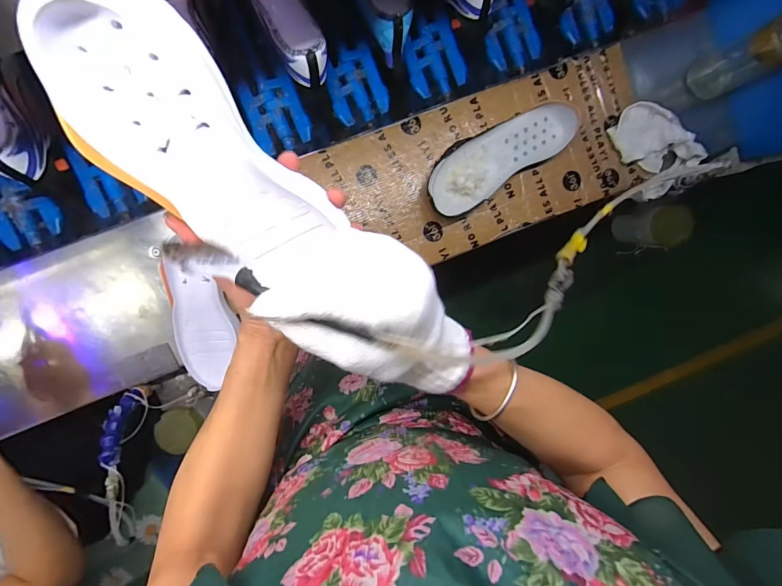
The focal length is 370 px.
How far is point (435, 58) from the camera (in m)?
0.59
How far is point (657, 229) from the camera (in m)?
0.70
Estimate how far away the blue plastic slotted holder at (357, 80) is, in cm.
59.6
